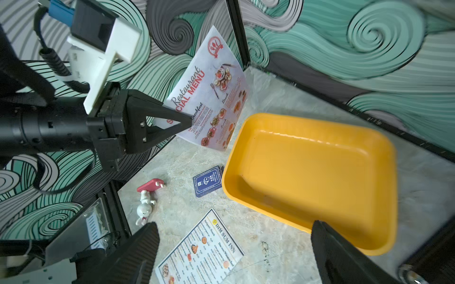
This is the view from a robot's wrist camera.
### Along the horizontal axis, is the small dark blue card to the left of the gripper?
Yes.

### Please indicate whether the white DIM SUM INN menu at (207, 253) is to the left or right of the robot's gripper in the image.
Left.

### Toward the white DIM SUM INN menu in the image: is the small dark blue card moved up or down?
Down.

